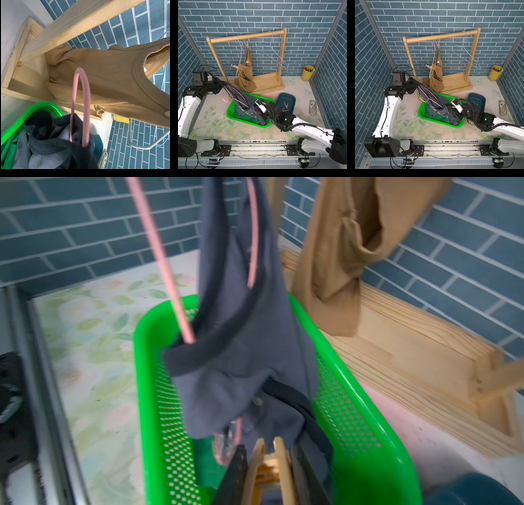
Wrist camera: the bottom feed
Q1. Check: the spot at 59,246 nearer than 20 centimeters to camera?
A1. nope

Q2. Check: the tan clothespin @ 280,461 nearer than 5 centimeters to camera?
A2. nope

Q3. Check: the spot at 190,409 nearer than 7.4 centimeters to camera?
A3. nope

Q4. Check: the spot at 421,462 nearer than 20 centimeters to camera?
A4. nope

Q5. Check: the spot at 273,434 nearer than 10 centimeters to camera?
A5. nope

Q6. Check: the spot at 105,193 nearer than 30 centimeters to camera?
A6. nope

